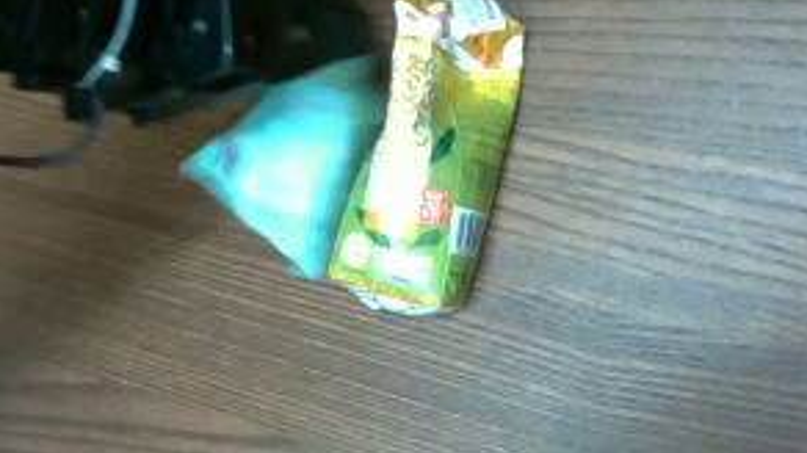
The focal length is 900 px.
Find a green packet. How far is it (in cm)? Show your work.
Position in the image: (407, 244)
Opposite edges: (380, 136), (501, 166)
Size in the image = sqrt((501 - 380)^2 + (166 - 136)^2) = 125 px
True size: about 5.5 cm
Distance = focal length * true size / size in the image = 900 * 5.5 / 125 = 39.6 cm
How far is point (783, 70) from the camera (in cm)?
37.1
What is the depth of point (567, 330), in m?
0.39
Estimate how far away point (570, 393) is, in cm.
38.5
